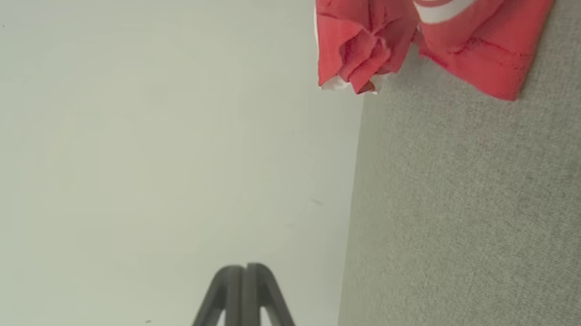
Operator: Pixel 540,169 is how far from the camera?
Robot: 20.8 centimeters
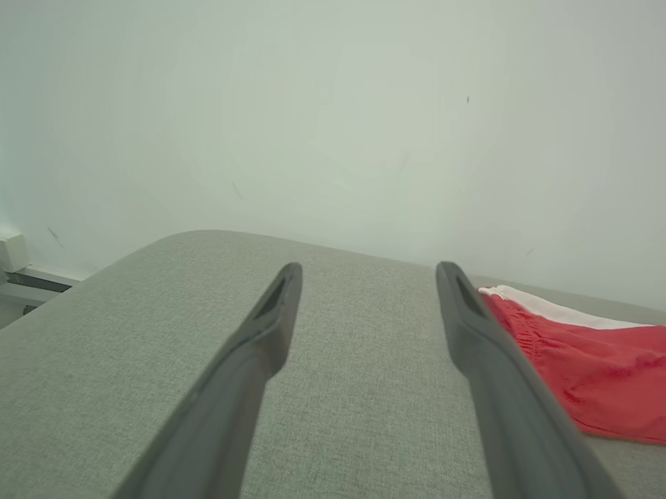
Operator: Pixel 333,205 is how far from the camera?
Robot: 66.7 centimeters
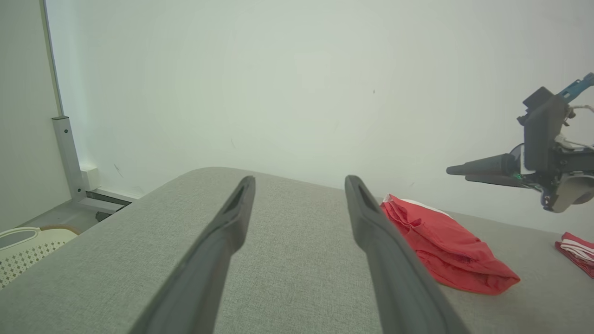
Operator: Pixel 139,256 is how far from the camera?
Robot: 28.9 centimeters
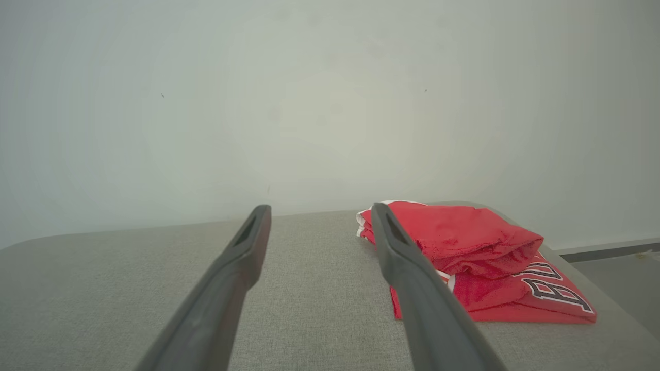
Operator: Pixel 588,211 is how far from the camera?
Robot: 68.3 centimeters
